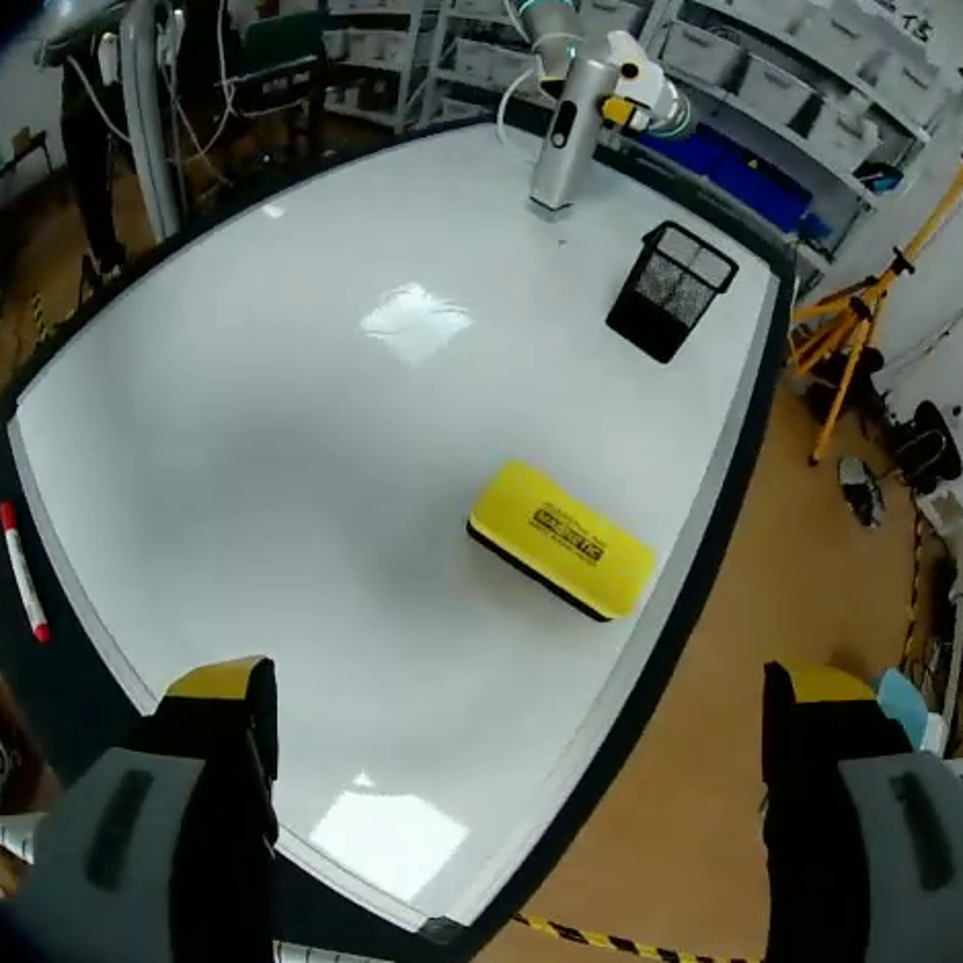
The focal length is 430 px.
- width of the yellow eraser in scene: 5 cm
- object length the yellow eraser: 11 cm
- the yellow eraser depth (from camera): 25 cm
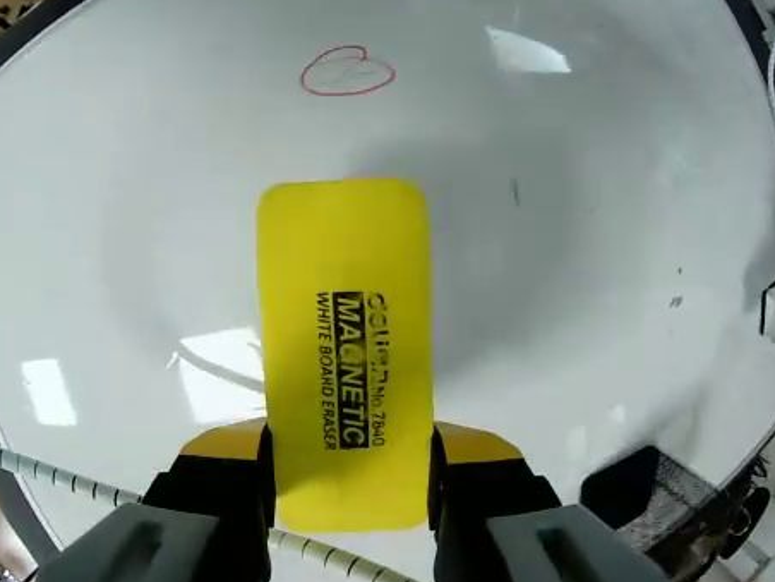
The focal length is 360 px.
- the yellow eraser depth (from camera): 9 cm
